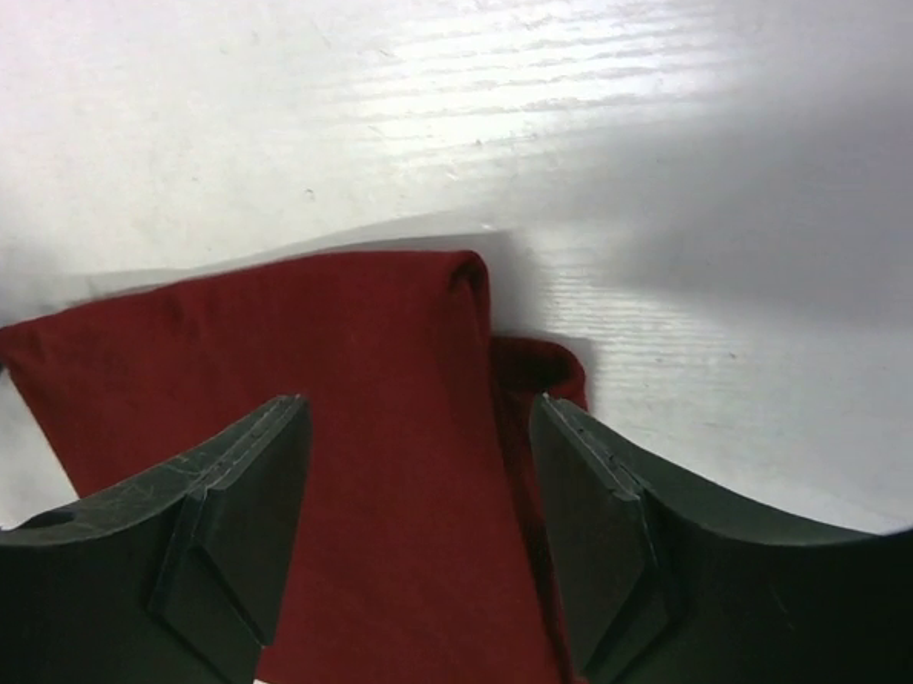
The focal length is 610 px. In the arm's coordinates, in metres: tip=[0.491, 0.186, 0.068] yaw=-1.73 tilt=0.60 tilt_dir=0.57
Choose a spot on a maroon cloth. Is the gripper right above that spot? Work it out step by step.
Maroon cloth: pixel (421, 591)
Going straight down, the gripper lands at: (463, 337)
Error right in the picture ≈ -0.015 m
Error up in the picture ≈ -0.118 m
Picture right, in the arm's axes = (cos(yaw), sin(yaw)) = (cos(-1.73), sin(-1.73)) = (-0.159, -0.987)
Picture up, in the arm's axes = (-sin(yaw), cos(yaw)) = (0.987, -0.159)
Move = error right * picture right + error up * picture up = -0.015 * (-0.159, -0.987) + (-0.118) * (0.987, -0.159) = (-0.114, 0.034) m
Target = tip + move = (0.491, 0.186) + (-0.114, 0.034) = (0.377, 0.220) m
Length of the move = sqrt((-0.114)^2 + 0.034^2) = 0.119 m
Lined up (within 0.02 m)? 0.119 >= 0.02, so no
